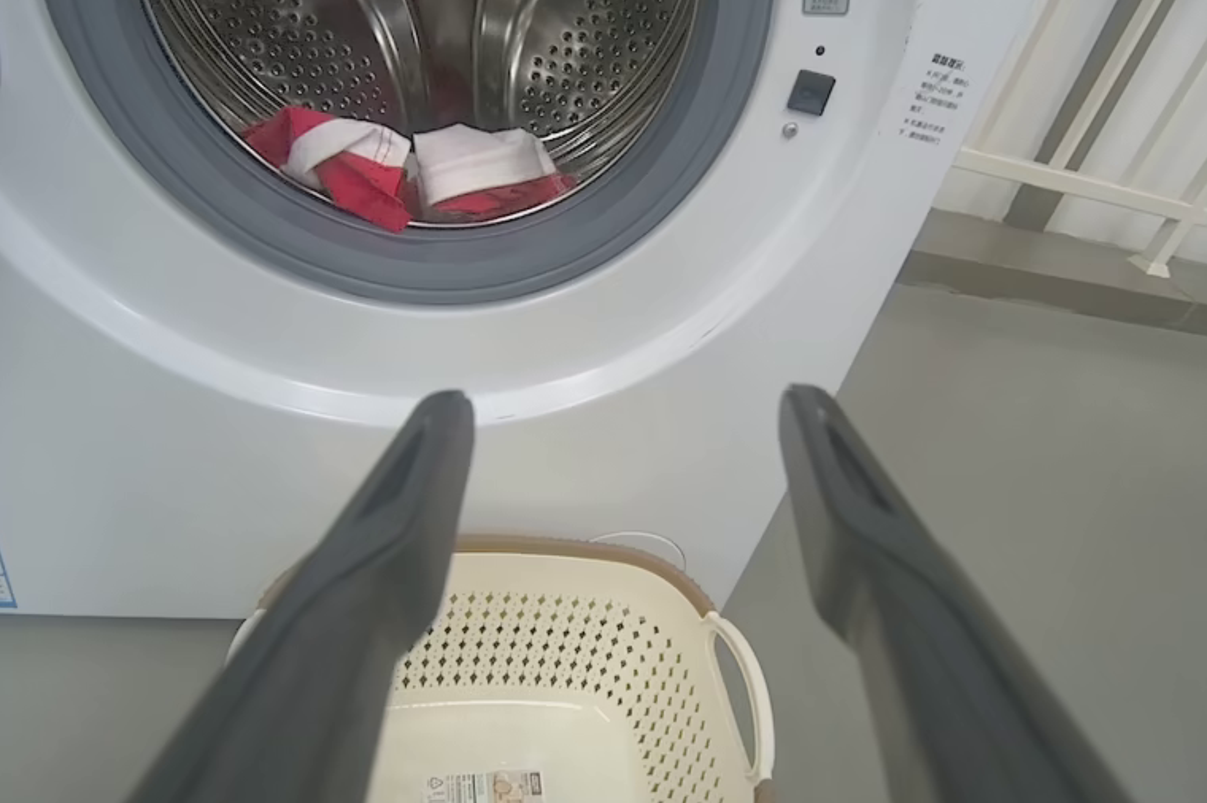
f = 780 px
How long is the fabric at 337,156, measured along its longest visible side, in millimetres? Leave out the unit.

94

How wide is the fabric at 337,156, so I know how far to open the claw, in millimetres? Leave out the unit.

49

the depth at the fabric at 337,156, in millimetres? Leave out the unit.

467

